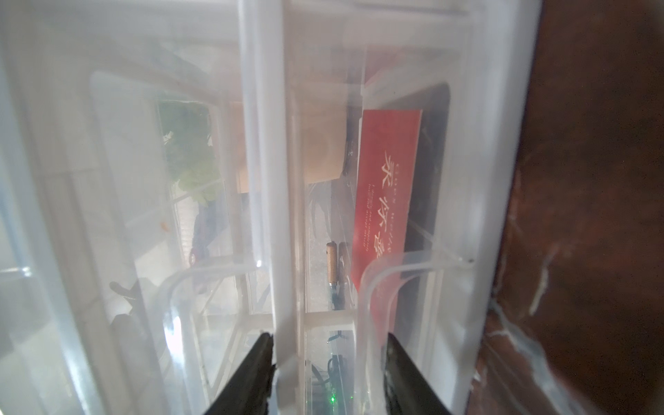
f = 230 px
> distance the spot at pixel (466,347) and the spot at pixel (496,279)
(Unit: centimeters) Format: JSON
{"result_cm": 3.0}
> distance the spot at pixel (517,33) and the spot at pixel (420,334)
(Unit: centimeters) Format: JSON
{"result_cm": 11.5}
> distance the spot at pixel (265,209) and the spot at pixel (264,29)
(Unit: centimeters) Format: JSON
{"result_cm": 4.3}
> What's the camera's distance to the spot at pixel (517,33) (centimeters)? Format: JSON
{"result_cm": 6.1}
